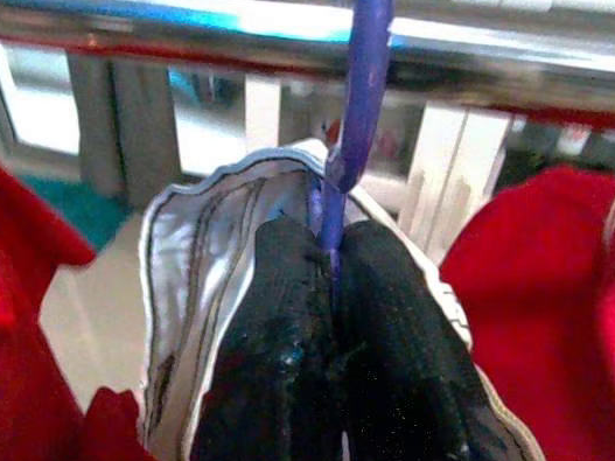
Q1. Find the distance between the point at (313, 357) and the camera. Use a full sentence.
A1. From where the picture was taken, the point at (313, 357) is about 6.1 centimeters away.

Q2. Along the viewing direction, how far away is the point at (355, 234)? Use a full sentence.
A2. The point at (355, 234) lies at roughly 8.7 centimeters from the camera.

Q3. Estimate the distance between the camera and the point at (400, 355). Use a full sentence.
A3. The point at (400, 355) appears at a camera distance of 6.2 centimeters.

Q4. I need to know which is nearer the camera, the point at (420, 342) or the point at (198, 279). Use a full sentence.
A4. Out of the point at (420, 342) and the point at (198, 279), closest to the camera is the point at (420, 342).

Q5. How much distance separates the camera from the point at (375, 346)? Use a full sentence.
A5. The distance between the lens and the point at (375, 346) is 6.5 centimeters.

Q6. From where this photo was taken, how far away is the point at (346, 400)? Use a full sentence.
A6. The depth of the point at (346, 400) is 6.8 centimeters.

